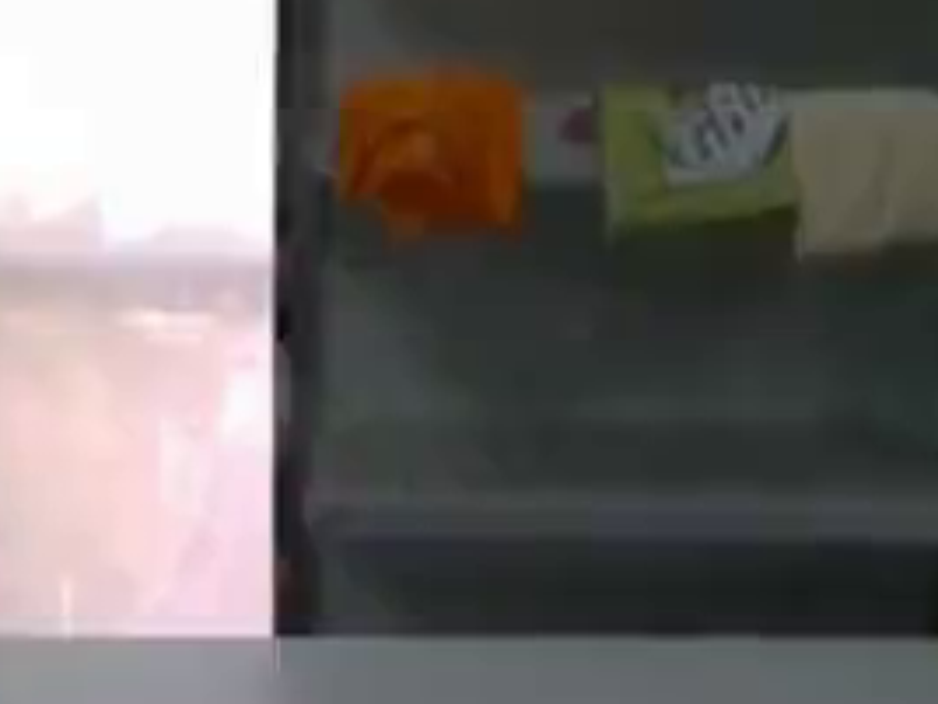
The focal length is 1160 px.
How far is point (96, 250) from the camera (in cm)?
173.1
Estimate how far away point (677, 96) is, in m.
1.141
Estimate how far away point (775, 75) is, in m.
1.515
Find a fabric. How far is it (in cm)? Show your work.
Pixel: (883, 138)
Opposite edges: (884, 93), (890, 247)
Size in the image = √((890 - 884)² + (247 - 93)²) = 154 px
Actual size ≈ 15.2 cm
Distance from the camera = focal length · actual size / size in the image = 1160 · 15.2 / 154 = 114.5 cm
